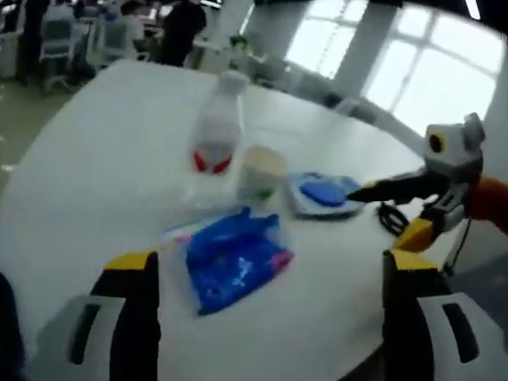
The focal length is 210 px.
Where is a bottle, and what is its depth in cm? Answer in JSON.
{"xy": [215, 129], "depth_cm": 21.6}
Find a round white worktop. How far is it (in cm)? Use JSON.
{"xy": [89, 180], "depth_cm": 21.6}
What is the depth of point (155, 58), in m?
2.322
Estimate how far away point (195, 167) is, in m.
0.235
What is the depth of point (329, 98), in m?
2.687
